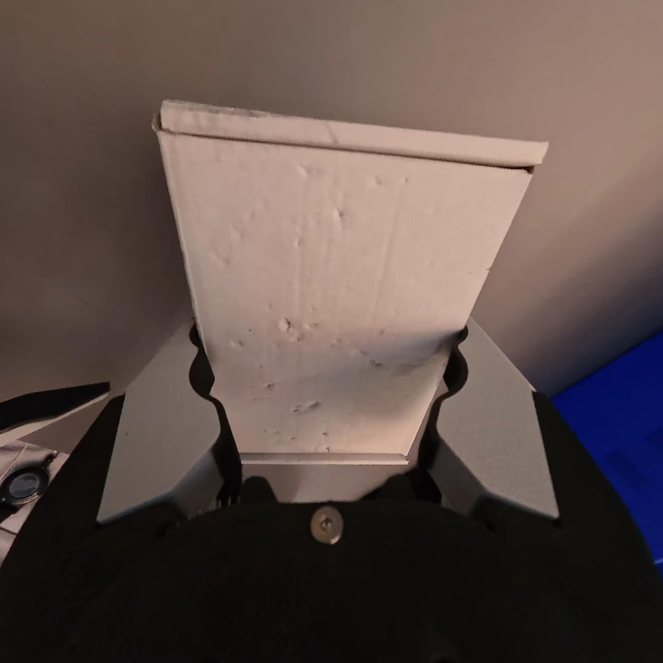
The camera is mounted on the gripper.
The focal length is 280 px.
Prompt: whats closer to the camera the spot at pixel (589, 431) or the spot at pixel (382, 49)
Response: The spot at pixel (382, 49) is nearer the lens.

Prompt: In three-dimensional space, how far apart are the spot at pixel (54, 436) and the spot at pixel (357, 278), in inches?
Response: I get 10.8 inches.

Prompt: From the spot at pixel (294, 142), how far is the spot at pixel (185, 13), in inches?
Response: Close to 3.0 inches.

